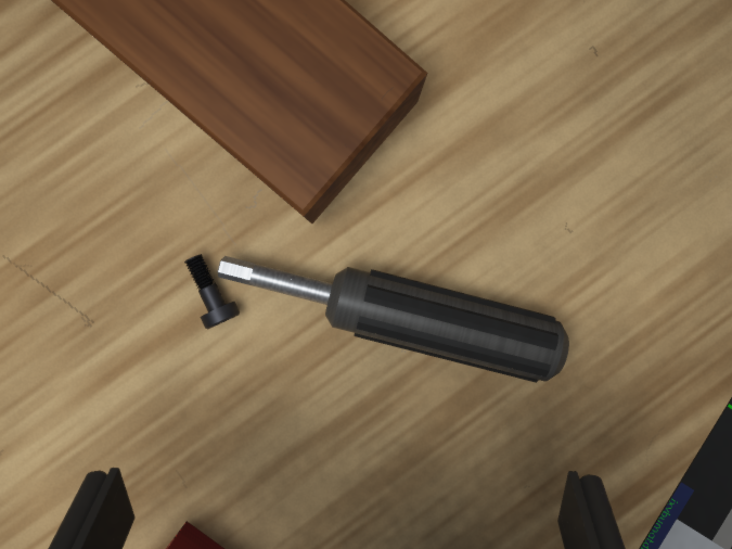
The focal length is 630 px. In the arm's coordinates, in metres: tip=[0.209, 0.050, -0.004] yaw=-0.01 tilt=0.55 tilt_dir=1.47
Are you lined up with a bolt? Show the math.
Bolt: pixel (210, 294)
Spot straight below the gripper: (350, 416)
Offset right in the image ≈ -0.042 m
Offset up in the image ≈ 0.040 m
Image right, in the arm's axes = (cos(yaw), sin(yaw)) = (cos(-0.01), sin(-0.01)) = (1.000, -0.010)
Image up, in the arm's axes = (-sin(yaw), cos(yaw)) = (0.010, 1.000)
Move = offset right × image right + offset up × image up = -0.042 × (1.000, -0.010) + 0.040 × (0.010, 1.000) = (-0.042, 0.040) m
New position = tip + move = (0.209, 0.050) + (-0.042, 0.040) = (0.167, 0.090) m
Length of the move = √((-0.042)² + 0.040²) = 0.058 m
Lined up (within 0.02 m)? 0.058 ≥ 0.02, so no
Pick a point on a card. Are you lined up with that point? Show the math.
Card: pixel (730, 483)
Spot straight below the gripper: (350, 416)
Offset right in the image ≈ 0.124 m
Offset up in the image ≈ -0.023 m
Image right, in the arm's axes = (cos(yaw), sin(yaw)) = (cos(-0.01), sin(-0.01)) = (1.000, -0.010)
Image up, in the arm's axes = (-sin(yaw), cos(yaw)) = (0.010, 1.000)
Move = offset right × image right + offset up × image up = 0.124 × (1.000, -0.010) + (-0.023) × (0.010, 1.000) = (0.124, -0.024) m
New position = tip + move = (0.209, 0.050) + (0.124, -0.024) = (0.333, 0.026) m
Length of the move = √(0.124² + (-0.024)²) = 0.126 m
Lined up (within 0.02 m)? 0.126 ≥ 0.02, so no
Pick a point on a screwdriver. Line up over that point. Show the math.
Screwdriver: pixel (424, 318)
Spot straight below the gripper: (350, 416)
Offset right in the image ≈ 0.022 m
Offset up in the image ≈ 0.033 m
Image right, in the arm's axes = (cos(yaw), sin(yaw)) = (cos(-0.01), sin(-0.01)) = (1.000, -0.010)
Image up, in the arm's axes = (-sin(yaw), cos(yaw)) = (0.010, 1.000)
Move = offset right × image right + offset up × image up = 0.022 × (1.000, -0.010) + 0.033 × (0.010, 1.000) = (0.022, 0.033) m
New position = tip + move = (0.209, 0.050) + (0.022, 0.033) = (0.231, 0.083) m
Length of the move = √(0.022² + 0.033²) = 0.040 m
Lined up already (within 0.02 m)? 0.040 ≥ 0.02, so no
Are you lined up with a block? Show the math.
Block: pixel (257, 69)
Spot straight below the gripper: (350, 416)
Offset right in the image ≈ -0.025 m
Offset up in the image ≈ 0.100 m
Image right, in the arm's axes = (cos(yaw), sin(yaw)) = (cos(-0.01), sin(-0.01)) = (1.000, -0.010)
Image up, in the arm's axes = (-sin(yaw), cos(yaw)) = (0.010, 1.000)
Move = offset right × image right + offset up × image up = -0.025 × (1.000, -0.010) + 0.100 × (0.010, 1.000) = (-0.024, 0.100) m
New position = tip + move = (0.209, 0.050) + (-0.024, 0.100) = (0.185, 0.150) m
Length of the move = √((-0.024)² + 0.100²) = 0.103 m
Lined up (within 0.02 m)? 0.103 ≥ 0.02, so no
